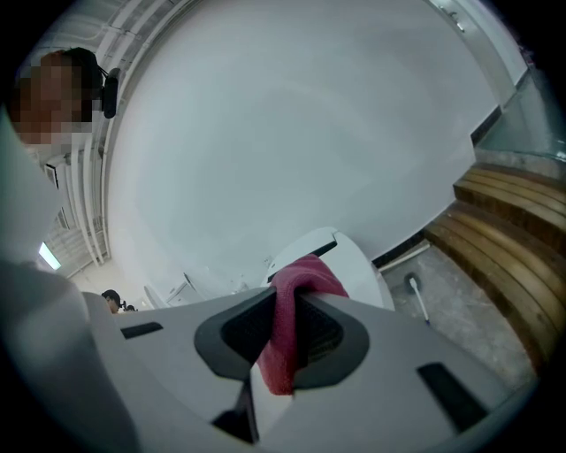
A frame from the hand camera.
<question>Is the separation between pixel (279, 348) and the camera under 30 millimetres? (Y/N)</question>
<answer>N.</answer>
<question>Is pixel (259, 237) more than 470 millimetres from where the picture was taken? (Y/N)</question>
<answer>Y.</answer>
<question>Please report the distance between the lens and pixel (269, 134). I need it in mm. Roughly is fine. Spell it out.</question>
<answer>Five hundred sixty-three millimetres.</answer>
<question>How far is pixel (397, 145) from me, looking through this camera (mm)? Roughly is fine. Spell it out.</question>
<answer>Four hundred sixty-six millimetres.</answer>
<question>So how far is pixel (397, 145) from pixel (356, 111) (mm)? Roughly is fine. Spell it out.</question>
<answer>Two hundred fifty-three millimetres.</answer>
